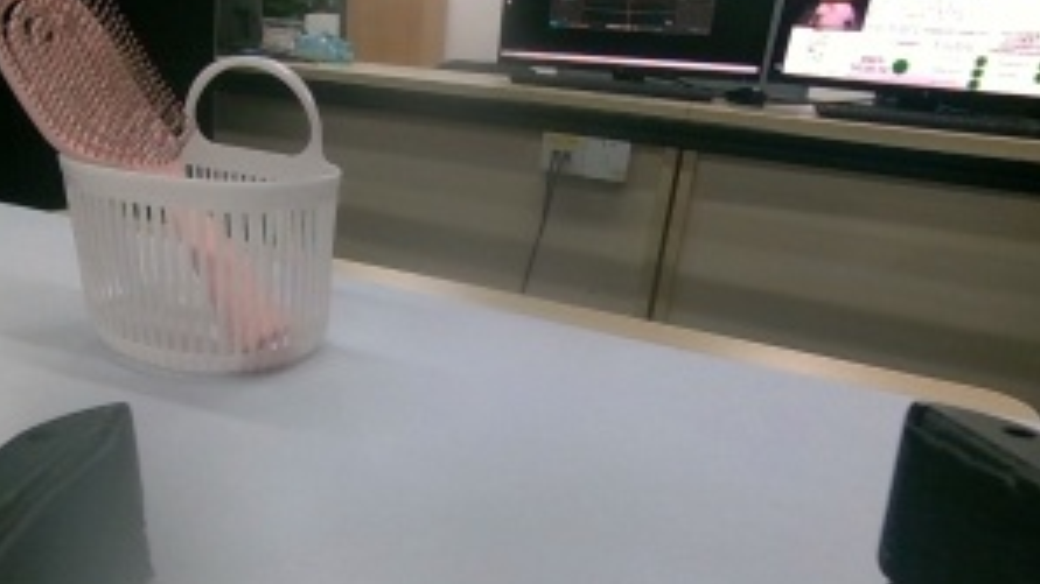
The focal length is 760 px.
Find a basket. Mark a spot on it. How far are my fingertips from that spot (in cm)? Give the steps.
Where the fingertips would meet: at (503, 434), depth ≈ 11.2 cm
Basket: at (204, 236), depth ≈ 33.1 cm
Forward = object depth - fingertip depth = 33.1 - 11.2 = 21.9 cm
Right of the fingertips ≈ -11.2 cm
Down from the fingertips ≈ -7.0 cm
Total distance = √(forward² + right² + down²) = √(21.9² + (-11.2)² + (-7.0)²) = 25.6 cm
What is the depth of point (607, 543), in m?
0.266
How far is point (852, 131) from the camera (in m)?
1.240
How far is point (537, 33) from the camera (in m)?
1.813
